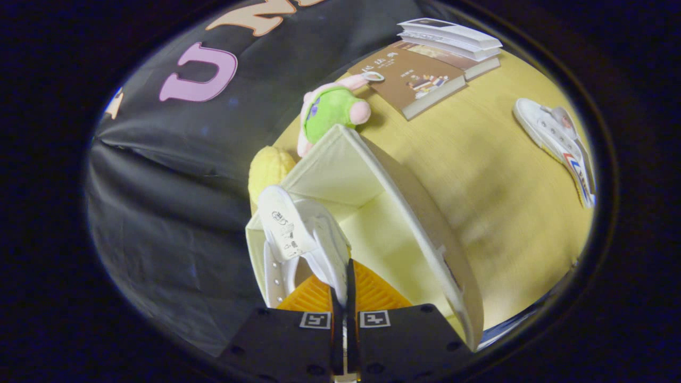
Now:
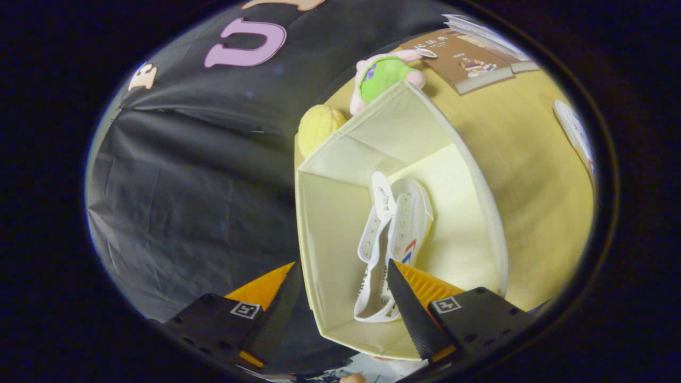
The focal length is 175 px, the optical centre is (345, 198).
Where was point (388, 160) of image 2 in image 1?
[337, 208]
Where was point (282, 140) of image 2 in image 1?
[237, 185]
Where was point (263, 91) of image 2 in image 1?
[215, 131]
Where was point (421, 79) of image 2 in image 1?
[366, 110]
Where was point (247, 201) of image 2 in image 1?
[209, 249]
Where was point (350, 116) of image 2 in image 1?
[297, 159]
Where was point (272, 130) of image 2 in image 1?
[226, 173]
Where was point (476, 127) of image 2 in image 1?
[427, 155]
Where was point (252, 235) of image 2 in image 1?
[222, 283]
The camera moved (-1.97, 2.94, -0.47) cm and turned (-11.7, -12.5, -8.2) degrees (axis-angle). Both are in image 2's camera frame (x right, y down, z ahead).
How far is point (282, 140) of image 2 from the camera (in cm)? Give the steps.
Match in image 1: (237, 185)
Lens distortion: too large to triangulate
Depth ≈ 84.0 cm
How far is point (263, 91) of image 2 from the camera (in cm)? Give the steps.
Match in image 1: (215, 131)
Lens distortion: too large to triangulate
Depth ≈ 56.6 cm
